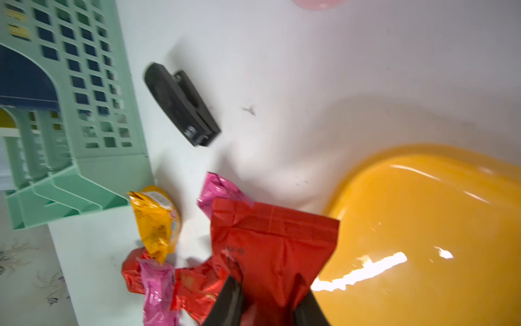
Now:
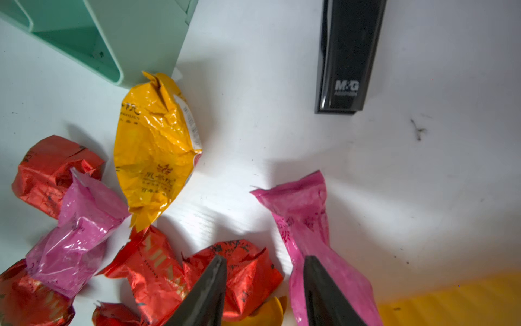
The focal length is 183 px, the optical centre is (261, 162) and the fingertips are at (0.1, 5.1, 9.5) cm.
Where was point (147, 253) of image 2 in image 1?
[183, 282]
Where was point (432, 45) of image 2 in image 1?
[226, 71]
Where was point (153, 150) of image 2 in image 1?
[154, 222]
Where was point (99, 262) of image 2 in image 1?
[167, 301]
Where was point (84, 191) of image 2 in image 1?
[145, 266]
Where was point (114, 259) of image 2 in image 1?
[172, 297]
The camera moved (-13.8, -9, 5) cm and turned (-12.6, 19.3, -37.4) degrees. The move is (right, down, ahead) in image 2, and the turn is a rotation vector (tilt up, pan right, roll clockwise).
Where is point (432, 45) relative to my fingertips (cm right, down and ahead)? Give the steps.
Match in image 1: (226, 71)
Lens distortion: small
Without the rotation = (226, 71) rotated by (12.6, -19.3, 37.4) degrees = (246, -19)
Shift in x = 246 - 432 = -186 px
Pixels from centre = 246 - 261 = -15 px
Depth = (focal length · move right - pixels from centre · move ahead) / shift = (183 · (-13.8) - (-15) · 5) / (-186) = (-2525.4 - (-75)) / (-186) = -2450.4 / (-186) = 13.2 cm
Right of the camera ≈ 12.4 cm
Down from the camera ≈ -7.9 cm
Offset = (right, down, depth) - fingertips = (12.4, -7.9, 13.2) - (0.1, 5.1, 9.5) = (12.3, -13.0, 3.7) cm
Between the fingers? no
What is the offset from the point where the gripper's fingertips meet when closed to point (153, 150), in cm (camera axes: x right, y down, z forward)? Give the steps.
Match in image 1: (154, 222)
Lens distortion: small
Without the rotation = (154, 222) rotated by (12.6, -19.3, 37.4) degrees = (43, 69)
Shift in x = 43 - 153 = -110 px
Pixels from centre = 43 - 261 = -218 px
Depth = (focal length · move right - pixels from centre · move ahead) / shift = (183 · (-13.8) - (-218) · 5) / (-110) = (-2525.4 - (-1090)) / (-110) = -1435.4 / (-110) = 13.0 cm
Right of the camera = (x - centre x) · depth / focal length = (153 - 261) · 13.0 / 183 = -7.7 cm
Down from the camera = (y - centre y) · depth / focal length = (150 - 162) · 13.0 / 183 = -0.9 cm
Offset = (right, down, depth) - fingertips = (-7.7, -0.9, 13.0) - (0.1, 5.1, 9.5) = (-7.8, -6.0, 3.5) cm
Between the fingers? no
